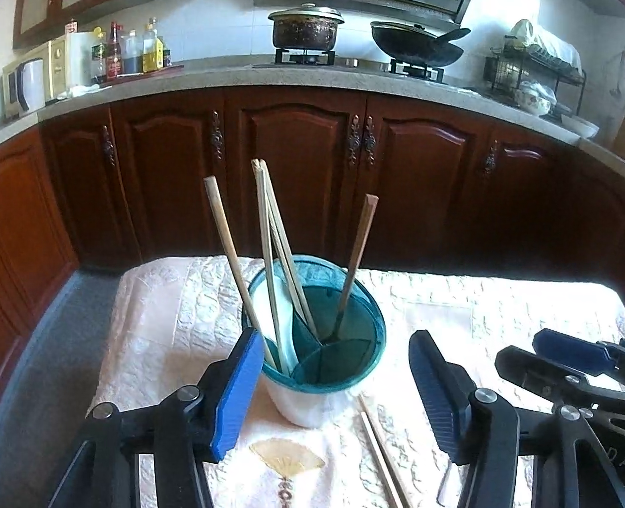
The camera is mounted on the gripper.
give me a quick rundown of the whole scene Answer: It's a kitchen with dark reddish-brown wooden cabinets under a curved grey counter, with a pot and a wok on the stove. In front, a teal and white utensil holder with chopsticks and a spoon stands on a pale quilted cloth. Black gripper parts show along the bottom, one with a blue pad.
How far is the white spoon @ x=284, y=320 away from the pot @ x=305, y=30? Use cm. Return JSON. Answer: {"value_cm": 91.3}
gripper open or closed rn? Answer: open
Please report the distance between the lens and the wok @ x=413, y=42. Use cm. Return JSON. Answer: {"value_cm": 77.7}
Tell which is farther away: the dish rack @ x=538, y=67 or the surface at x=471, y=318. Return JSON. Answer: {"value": "dish rack @ x=538, y=67"}
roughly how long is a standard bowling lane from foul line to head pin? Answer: It's about 60 feet, or a bit over 18 metres.
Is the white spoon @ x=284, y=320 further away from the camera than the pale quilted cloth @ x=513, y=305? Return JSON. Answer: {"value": false}
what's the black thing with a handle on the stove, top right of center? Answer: a wok
